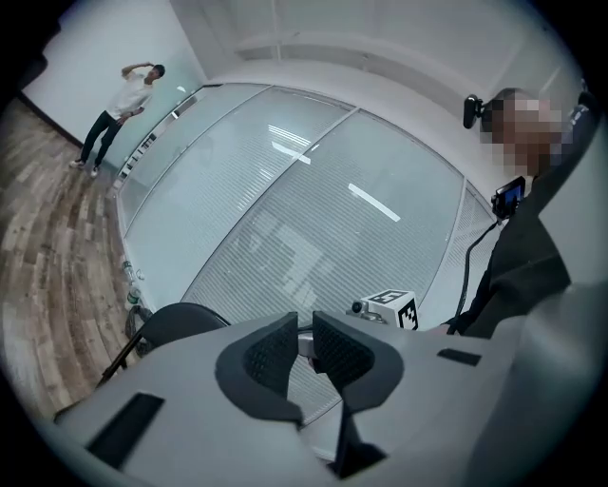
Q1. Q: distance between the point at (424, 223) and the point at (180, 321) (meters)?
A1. My estimate is 1.25 m.

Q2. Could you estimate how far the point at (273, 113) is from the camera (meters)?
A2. Roughly 1.04 m.

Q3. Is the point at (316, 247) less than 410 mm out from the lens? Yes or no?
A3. No.

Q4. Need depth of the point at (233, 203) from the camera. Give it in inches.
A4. Estimated at 33 in.

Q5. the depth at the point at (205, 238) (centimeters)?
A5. It's roughly 80 cm from the lens.

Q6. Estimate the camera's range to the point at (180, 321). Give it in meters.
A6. That's 0.32 m.

